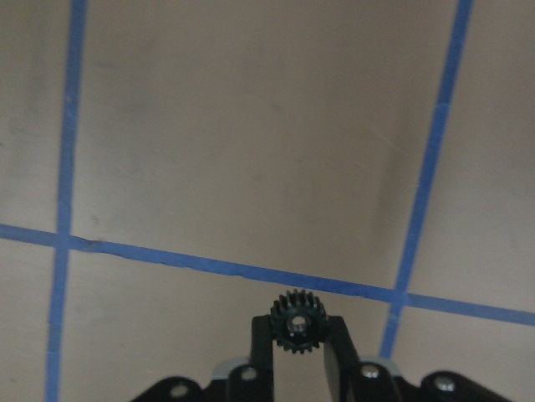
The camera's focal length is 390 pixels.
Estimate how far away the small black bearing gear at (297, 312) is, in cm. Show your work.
Physical span ≈ 2.3 cm
Endpoints: (294, 291), (304, 351)
Span in the image = √((304 − 294)² + (351 − 291)²) = 61 px
Distance = focal length × physical span / span in the image = 390 × 2.3 / 61 = 14.7 cm
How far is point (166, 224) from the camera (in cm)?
26.7
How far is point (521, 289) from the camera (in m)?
0.28
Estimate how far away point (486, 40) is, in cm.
24.9
